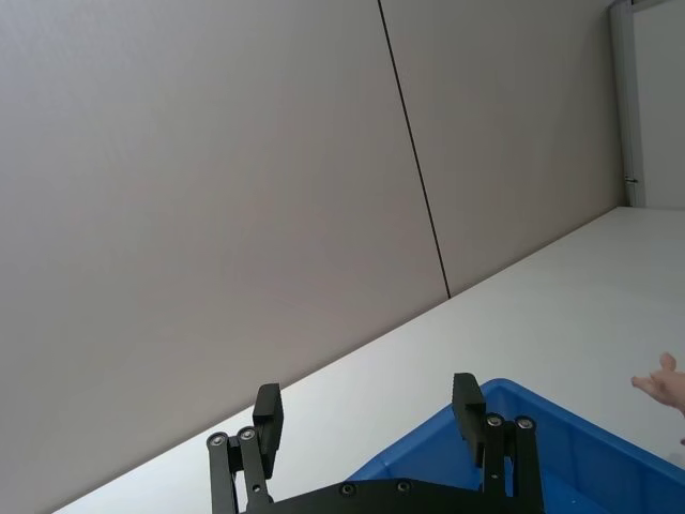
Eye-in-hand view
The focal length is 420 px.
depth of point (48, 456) That's 41.7 centimetres.
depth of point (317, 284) That's 53.7 centimetres.
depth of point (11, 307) That's 38.4 centimetres.
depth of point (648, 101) That's 67.5 centimetres.
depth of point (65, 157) That's 39.5 centimetres.
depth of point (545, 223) That's 71.2 centimetres.
